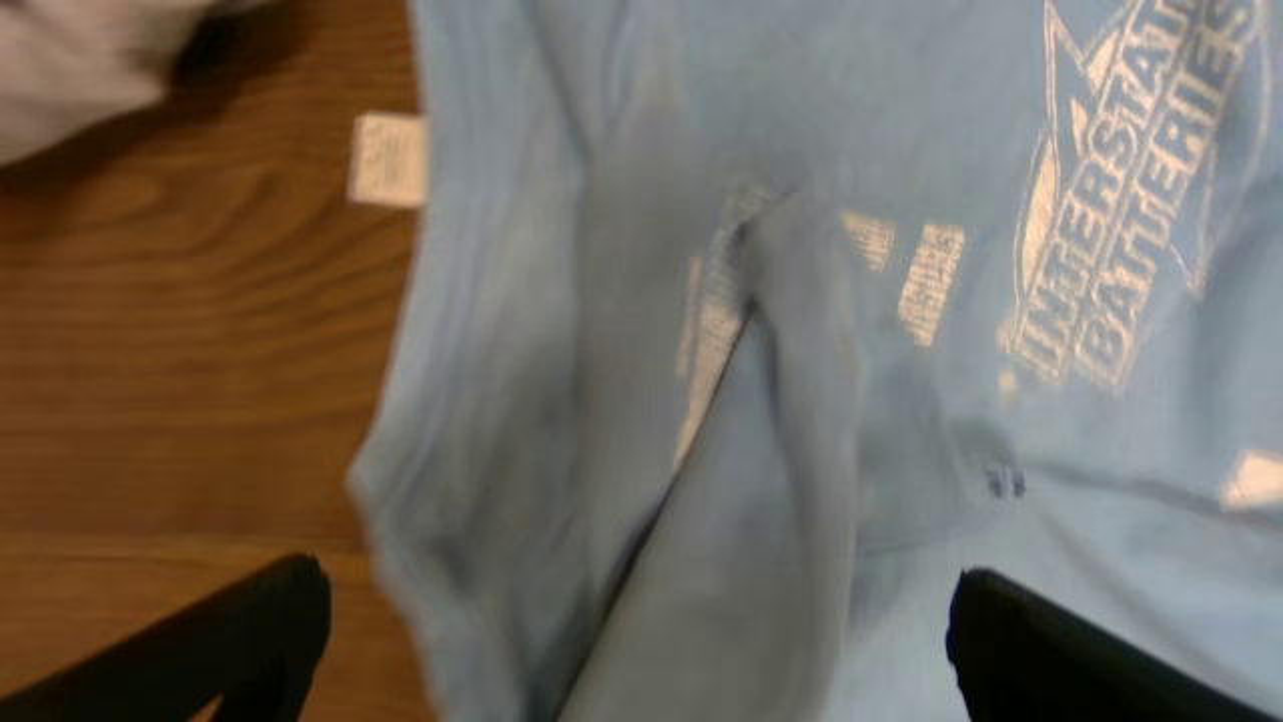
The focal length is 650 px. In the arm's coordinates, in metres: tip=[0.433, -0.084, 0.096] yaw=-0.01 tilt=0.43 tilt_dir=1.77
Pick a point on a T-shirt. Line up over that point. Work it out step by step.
T-shirt: pixel (838, 343)
Where the gripper would land: (672, 459)
Gap right in the picture ≈ 0.050 m
Gap up in the picture ≈ 0.036 m
Picture right, in the arm's axes = (cos(yaw), sin(yaw)) = (cos(-0.01), sin(-0.01)) = (1.000, -0.010)
Picture up, in the arm's axes = (-sin(yaw), cos(yaw)) = (0.010, 1.000)
Move = gap right * picture right + gap up * picture up = 0.050 * (1.000, -0.010) + 0.036 * (0.010, 1.000) = (0.050, 0.035) m
Goal = tip + move = (0.433, -0.084) + (0.050, 0.035) = (0.483, -0.049) m
Length of the move = sqrt(0.050^2 + 0.035^2) = 0.061 m
Lined up before the move (within 0.02 m)? 0.061 >= 0.02, so no
